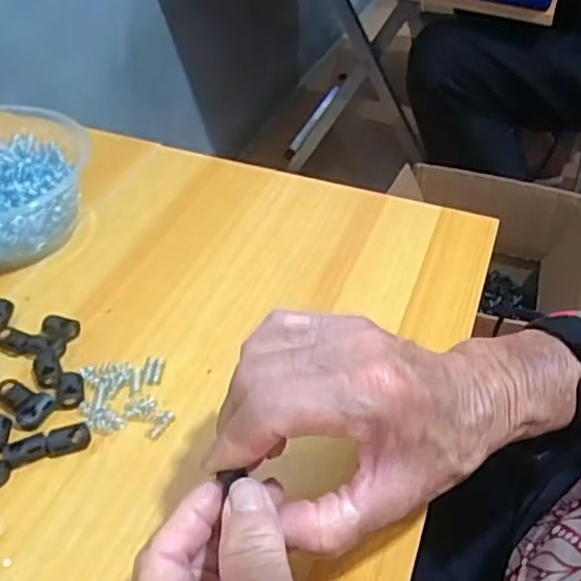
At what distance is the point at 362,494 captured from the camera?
258 millimetres

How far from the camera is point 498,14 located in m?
0.797

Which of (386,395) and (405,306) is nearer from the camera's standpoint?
(386,395)

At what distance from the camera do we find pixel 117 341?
42.5cm

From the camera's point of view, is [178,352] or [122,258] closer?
[178,352]

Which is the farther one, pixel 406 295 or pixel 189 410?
pixel 406 295

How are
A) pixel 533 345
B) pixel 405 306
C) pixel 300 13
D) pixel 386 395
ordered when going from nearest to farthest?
pixel 386 395
pixel 533 345
pixel 405 306
pixel 300 13

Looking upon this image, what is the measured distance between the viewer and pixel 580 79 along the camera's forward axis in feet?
2.764

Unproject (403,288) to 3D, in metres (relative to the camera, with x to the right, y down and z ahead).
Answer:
(0.080, -0.002, 0.440)

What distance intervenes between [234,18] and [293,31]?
0.434 ft

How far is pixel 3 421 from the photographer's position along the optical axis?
0.379 meters

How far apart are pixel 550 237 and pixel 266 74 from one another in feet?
2.732

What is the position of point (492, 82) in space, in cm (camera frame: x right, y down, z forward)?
(28.9, -29.9, 87.1)

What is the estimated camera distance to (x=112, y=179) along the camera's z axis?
0.551 meters

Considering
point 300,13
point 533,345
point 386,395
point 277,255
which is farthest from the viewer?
point 300,13

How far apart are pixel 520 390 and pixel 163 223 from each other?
1.033ft

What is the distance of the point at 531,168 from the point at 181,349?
3.640 feet

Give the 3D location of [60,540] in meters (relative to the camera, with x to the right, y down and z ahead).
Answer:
(-0.109, 0.122, 0.341)

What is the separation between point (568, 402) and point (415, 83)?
0.692 m

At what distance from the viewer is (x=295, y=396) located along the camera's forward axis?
0.803 ft

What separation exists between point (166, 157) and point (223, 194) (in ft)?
0.222

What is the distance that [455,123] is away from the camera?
966mm

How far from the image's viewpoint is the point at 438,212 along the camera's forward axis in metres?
0.503
